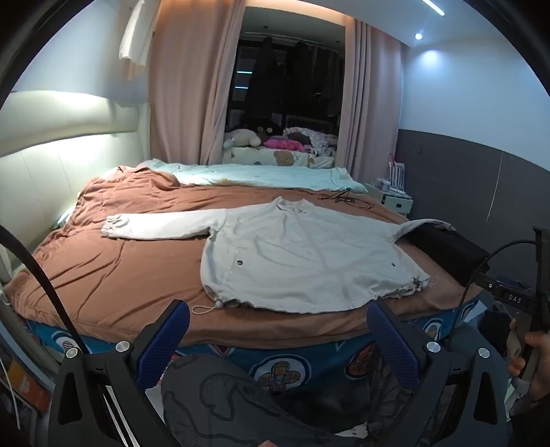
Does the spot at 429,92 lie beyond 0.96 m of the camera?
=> Yes
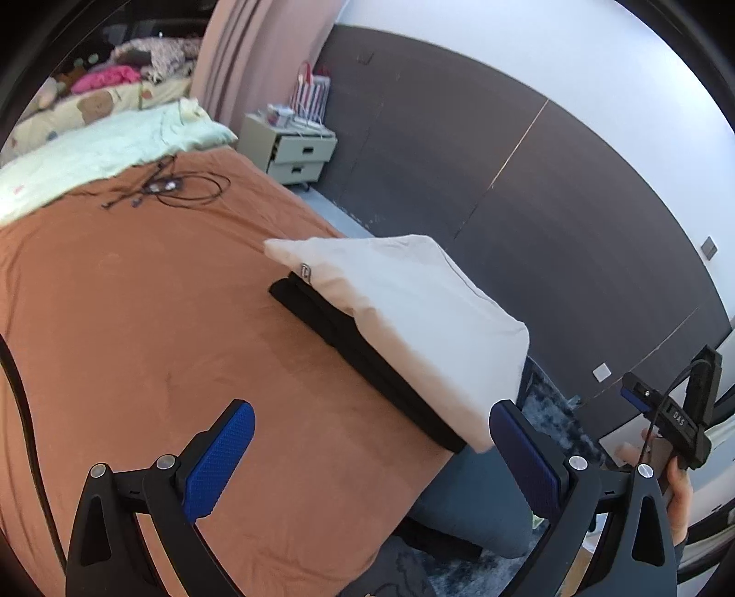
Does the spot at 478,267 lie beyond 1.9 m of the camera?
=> No
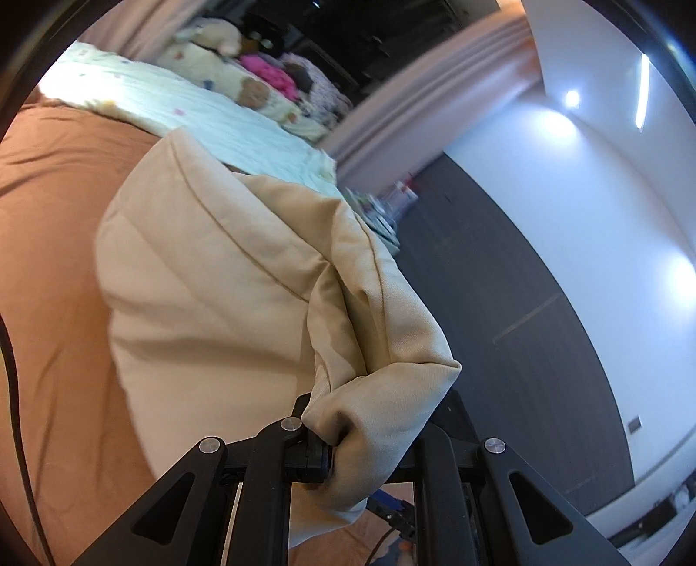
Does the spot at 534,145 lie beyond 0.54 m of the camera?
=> Yes
